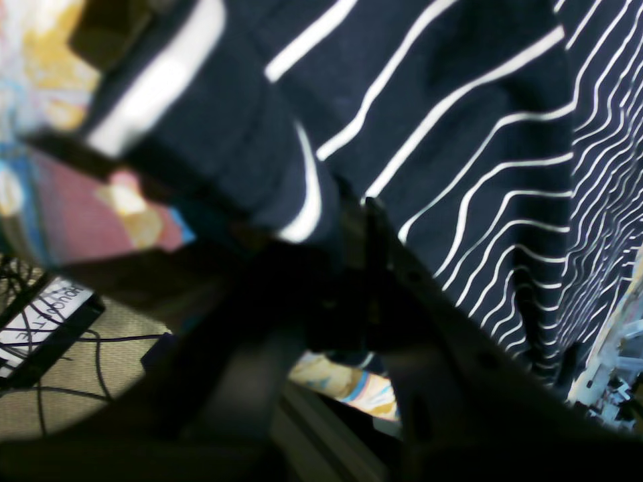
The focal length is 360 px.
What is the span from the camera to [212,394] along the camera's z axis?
5.9 centimetres

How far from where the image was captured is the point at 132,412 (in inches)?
2.20

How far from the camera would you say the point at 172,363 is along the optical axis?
0.211 feet

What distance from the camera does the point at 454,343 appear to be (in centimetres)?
6.6

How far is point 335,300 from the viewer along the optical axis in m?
0.10

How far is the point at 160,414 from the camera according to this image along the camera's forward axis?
0.06 m

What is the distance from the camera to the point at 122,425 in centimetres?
5.4
